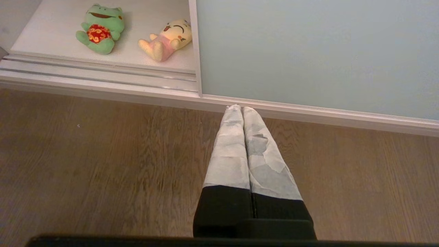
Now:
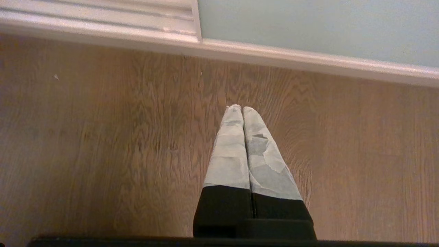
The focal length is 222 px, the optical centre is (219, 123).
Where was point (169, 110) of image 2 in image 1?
[172, 153]
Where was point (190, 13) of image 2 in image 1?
[194, 76]
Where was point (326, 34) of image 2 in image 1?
[297, 88]
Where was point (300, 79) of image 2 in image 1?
[284, 127]
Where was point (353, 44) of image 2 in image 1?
[319, 96]
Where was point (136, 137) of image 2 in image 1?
[142, 177]
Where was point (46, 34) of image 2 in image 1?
[76, 93]
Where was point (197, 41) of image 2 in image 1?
[198, 96]
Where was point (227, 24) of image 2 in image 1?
[222, 82]
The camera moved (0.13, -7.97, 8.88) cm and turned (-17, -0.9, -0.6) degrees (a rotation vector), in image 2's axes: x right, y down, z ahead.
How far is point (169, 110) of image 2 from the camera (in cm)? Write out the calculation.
Same point in image 1: (172, 153)
Lens distortion: small
Without the rotation = (172, 153) rotated by (17, 0.9, 0.6) degrees = (175, 86)
Parallax in y = 86 - 110 = -24 px
Pixels from centre = 86 - 123 = -37 px
Depth = (focal length × move down - pixels from centre × move ahead) / parallax = (222 × (-7.97) - (-37) × 8.88) / (-24) = (-1769.34 - (-328.56)) / (-24) = -1440.78 / (-24) = 60.0 cm
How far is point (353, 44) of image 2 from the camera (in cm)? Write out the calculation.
Same point in image 1: (319, 96)
Lens distortion: small
Without the rotation = (319, 96) rotated by (17, 0.9, 0.6) degrees = (333, 25)
Parallax in x = 333 - 353 = -20 px
Pixels from centre = 333 - 219 = 114 px
Depth = (focal length × move right - pixels from centre × move ahead) / parallax = (222 × 0.13 - 114 × 8.88) / (-20) = (28.86 - 1012.32) / (-20) = -983.46 / (-20) = 49.2 cm
